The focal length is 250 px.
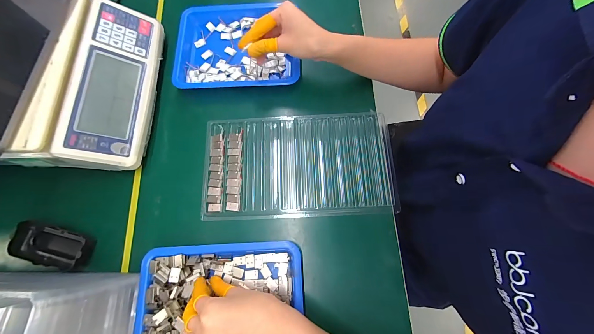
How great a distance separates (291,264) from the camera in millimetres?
351

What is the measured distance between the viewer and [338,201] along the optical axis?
0.376m

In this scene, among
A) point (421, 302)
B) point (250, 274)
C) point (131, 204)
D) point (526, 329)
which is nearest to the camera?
point (526, 329)

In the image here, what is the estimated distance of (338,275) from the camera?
358 millimetres

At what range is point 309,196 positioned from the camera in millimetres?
385

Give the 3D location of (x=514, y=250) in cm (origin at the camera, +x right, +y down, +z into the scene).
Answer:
(16.2, 6.2, 18.6)

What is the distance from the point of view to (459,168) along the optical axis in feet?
0.786

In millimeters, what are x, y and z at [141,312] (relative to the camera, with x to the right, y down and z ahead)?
(-203, 189, 326)

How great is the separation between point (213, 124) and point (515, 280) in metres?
0.410

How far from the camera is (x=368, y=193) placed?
37.7 cm

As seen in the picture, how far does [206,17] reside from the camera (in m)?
0.472

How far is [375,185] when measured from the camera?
38.1 centimetres

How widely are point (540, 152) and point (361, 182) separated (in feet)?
0.761

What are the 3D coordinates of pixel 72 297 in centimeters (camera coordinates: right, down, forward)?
(-23.2, 13.4, 25.9)

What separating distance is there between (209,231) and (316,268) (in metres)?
0.168

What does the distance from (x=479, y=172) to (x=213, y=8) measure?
0.497 m

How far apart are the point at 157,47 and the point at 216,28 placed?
0.365 ft

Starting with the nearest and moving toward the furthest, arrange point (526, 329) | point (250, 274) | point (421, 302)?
point (526, 329) → point (250, 274) → point (421, 302)

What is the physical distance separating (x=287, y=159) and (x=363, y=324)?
0.831 ft

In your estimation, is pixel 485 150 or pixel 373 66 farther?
pixel 373 66

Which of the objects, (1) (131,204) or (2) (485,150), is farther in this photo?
(1) (131,204)

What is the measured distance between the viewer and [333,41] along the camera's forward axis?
1.145 feet

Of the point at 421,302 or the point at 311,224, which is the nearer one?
the point at 311,224
